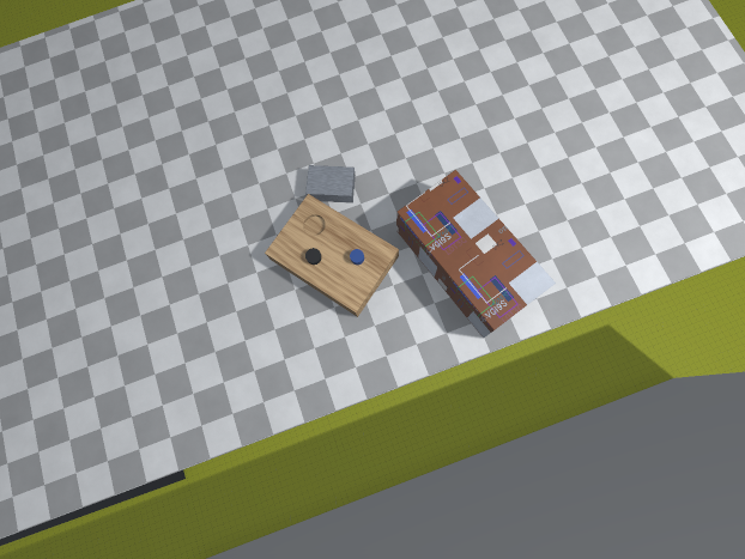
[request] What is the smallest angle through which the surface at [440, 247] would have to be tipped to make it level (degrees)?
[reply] 0
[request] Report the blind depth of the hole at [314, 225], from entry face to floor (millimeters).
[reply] 8
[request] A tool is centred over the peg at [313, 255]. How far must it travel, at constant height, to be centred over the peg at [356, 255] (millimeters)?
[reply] 75
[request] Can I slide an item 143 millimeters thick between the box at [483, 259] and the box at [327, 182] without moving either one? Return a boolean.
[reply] False
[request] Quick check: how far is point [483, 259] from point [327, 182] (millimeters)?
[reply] 313
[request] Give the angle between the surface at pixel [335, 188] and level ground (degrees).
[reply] 2
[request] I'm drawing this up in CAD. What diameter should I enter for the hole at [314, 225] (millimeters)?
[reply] 39
